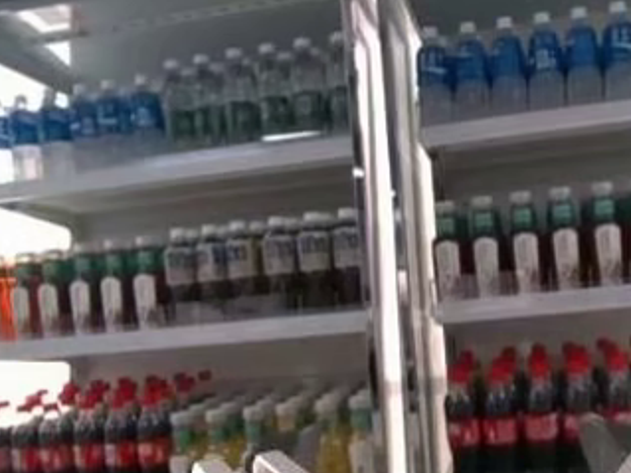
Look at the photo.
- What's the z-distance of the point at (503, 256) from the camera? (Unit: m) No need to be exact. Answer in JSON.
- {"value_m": 1.2}
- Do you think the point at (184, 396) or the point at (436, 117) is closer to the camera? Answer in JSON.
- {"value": "point at (436, 117)"}
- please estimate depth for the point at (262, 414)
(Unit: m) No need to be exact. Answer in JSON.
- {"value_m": 1.3}
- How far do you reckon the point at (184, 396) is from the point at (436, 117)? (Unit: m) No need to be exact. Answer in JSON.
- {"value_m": 0.8}
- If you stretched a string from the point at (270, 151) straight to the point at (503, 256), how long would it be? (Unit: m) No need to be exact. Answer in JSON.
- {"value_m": 0.5}
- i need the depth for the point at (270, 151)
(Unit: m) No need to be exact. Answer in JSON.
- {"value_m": 1.4}
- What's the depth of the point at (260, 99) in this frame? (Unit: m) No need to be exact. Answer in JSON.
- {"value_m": 1.4}
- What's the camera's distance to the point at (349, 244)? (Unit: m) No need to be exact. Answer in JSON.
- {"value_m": 1.3}
